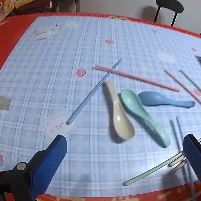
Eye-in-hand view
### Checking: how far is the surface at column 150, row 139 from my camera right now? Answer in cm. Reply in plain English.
The surface at column 150, row 139 sits 27 cm from the camera.

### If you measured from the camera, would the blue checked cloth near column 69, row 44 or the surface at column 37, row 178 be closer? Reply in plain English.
In the comparison between the blue checked cloth near column 69, row 44 and the surface at column 37, row 178, the closer to the camera is the surface at column 37, row 178.

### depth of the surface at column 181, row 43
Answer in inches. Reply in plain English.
The depth of the surface at column 181, row 43 is 19 in.

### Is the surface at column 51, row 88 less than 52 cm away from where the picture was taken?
Yes

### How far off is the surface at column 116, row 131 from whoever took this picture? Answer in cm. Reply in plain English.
Seen from the camera, the surface at column 116, row 131 lies at a depth of 25 cm.

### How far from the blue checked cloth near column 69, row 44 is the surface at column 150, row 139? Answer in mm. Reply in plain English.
distance from the surface at column 150, row 139 to the blue checked cloth near column 69, row 44 is roughly 345 mm

